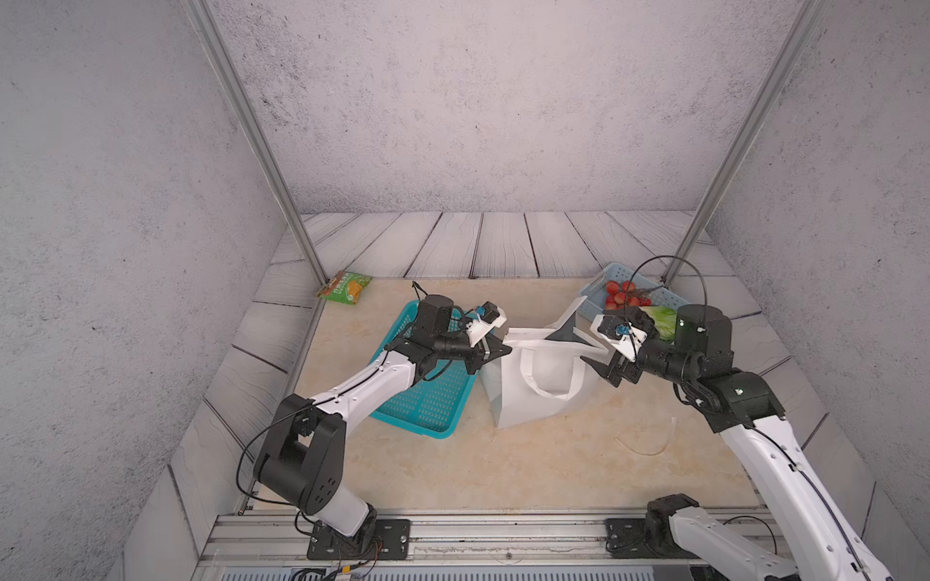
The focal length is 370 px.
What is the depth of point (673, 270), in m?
1.219
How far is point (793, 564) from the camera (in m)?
0.467
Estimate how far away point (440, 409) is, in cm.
93.9
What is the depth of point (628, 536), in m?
0.741
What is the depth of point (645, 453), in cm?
86.2
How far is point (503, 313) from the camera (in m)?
0.728
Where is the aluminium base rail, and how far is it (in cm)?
(521, 536), 76.1 cm
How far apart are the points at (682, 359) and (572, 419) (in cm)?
42.9
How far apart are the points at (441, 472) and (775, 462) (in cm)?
62.7
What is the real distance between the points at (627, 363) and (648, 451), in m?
0.401
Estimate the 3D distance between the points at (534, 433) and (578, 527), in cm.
21.2
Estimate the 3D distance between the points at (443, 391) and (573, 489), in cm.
38.7
